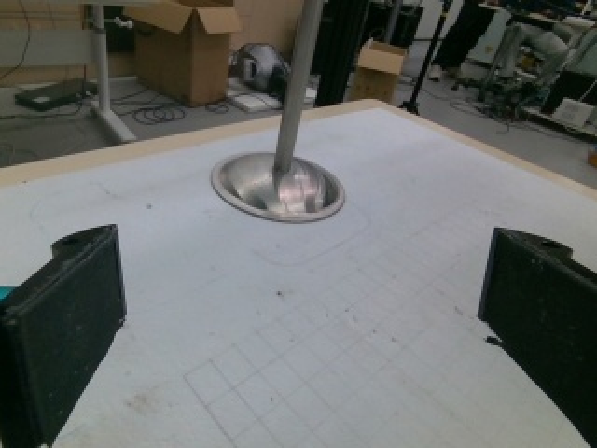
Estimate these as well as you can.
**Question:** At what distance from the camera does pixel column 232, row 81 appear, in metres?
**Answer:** It's 2.62 m away.

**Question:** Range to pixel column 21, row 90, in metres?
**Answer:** It's roughly 2.01 m from the lens.

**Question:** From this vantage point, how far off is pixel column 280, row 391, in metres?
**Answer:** Pixel column 280, row 391 sits about 0.25 m away.

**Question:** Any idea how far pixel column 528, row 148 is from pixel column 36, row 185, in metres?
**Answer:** That's roughly 2.94 m.

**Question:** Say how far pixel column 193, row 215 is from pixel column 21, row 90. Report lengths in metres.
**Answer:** They're about 2.25 m apart.

